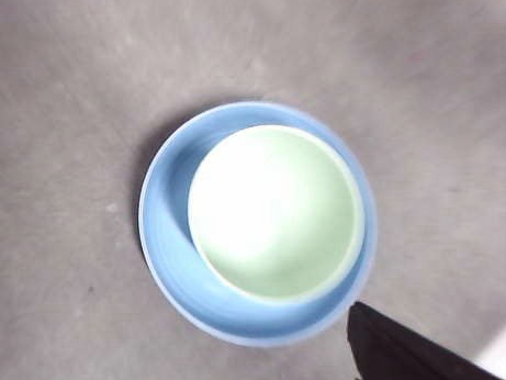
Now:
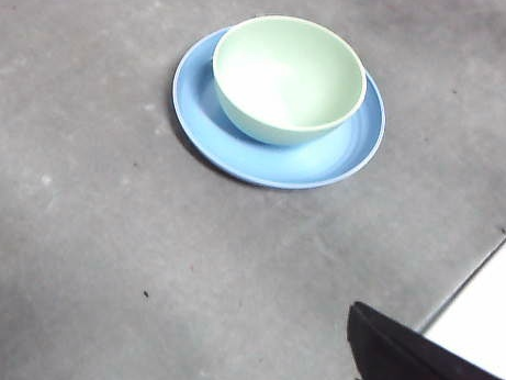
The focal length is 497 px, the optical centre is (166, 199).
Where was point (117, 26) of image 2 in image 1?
[76, 78]
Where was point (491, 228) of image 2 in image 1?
hidden
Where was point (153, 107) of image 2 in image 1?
[115, 207]
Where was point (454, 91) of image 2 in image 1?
[455, 190]
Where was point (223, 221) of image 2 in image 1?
[181, 363]
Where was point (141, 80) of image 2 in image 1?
[102, 167]
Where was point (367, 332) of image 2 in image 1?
on the gripper
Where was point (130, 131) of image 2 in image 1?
[86, 242]
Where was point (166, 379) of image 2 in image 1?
out of view
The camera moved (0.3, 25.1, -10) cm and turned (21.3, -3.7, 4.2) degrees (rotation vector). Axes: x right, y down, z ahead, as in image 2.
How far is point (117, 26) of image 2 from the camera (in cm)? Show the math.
Match in image 1: (76, 78)
Lens distortion: small
Without the rotation = (76, 78) rotated by (-21.3, 3.7, -4.2) degrees = (109, 271)
Shift in y = 271 − 26 = 245 px
Pixels from centre = 271 − 199 = 72 px
Depth = (focal length × move down − pixels from centre × move ahead) ÷ shift = (497 × 25.1 − 72 × (-10)) ÷ 245 = (12474.7 − (-720)) ÷ 245 = 13194.7 ÷ 245 = 53.9 cm
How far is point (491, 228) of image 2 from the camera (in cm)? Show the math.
Match in image 1: hidden, so can't triangulate
Depth ≈ 44.3 cm
